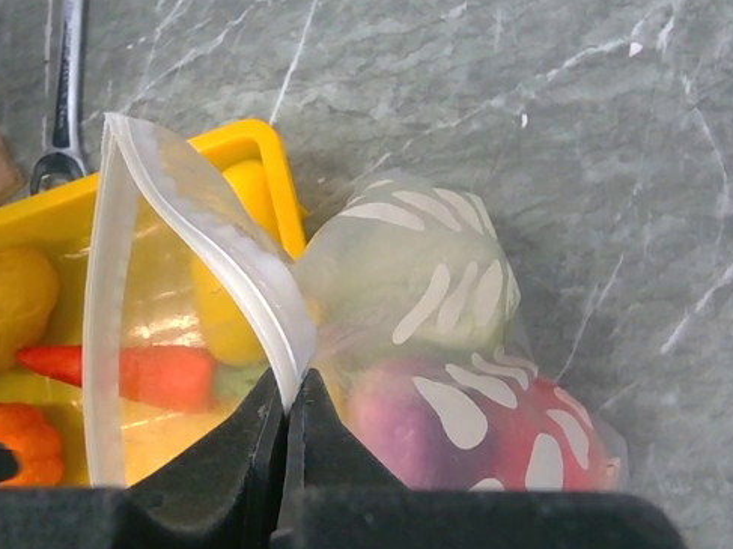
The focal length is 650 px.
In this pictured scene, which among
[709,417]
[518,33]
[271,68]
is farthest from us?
[271,68]

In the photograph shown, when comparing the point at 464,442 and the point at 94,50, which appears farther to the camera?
the point at 94,50

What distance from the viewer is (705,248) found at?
14.88 inches

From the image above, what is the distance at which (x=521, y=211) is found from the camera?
0.40m

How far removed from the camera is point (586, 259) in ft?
1.27

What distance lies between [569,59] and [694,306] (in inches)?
6.36

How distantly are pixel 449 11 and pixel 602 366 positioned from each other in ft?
0.78

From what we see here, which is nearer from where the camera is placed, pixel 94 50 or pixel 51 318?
pixel 51 318

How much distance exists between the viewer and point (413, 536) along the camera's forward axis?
0.103 ft

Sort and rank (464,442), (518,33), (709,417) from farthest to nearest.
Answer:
(518,33) → (709,417) → (464,442)

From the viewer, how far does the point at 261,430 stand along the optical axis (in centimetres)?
9.9

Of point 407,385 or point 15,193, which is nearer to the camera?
point 407,385

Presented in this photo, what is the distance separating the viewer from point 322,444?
0.09 m

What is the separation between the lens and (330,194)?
0.42 meters

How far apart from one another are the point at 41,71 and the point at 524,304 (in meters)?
0.39

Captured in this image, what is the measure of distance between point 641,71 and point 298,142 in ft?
0.69

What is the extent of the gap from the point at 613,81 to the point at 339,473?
37.5 cm

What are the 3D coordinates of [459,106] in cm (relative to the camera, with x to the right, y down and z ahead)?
(5.7, -10.4, 41.4)

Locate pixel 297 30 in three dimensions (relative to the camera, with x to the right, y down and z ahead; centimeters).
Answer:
(-4.7, -16.3, 44.0)

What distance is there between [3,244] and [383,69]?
0.894ft

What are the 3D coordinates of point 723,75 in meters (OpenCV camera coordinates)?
(0.202, -0.113, 0.389)

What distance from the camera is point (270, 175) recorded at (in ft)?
1.20

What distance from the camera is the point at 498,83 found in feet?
1.35
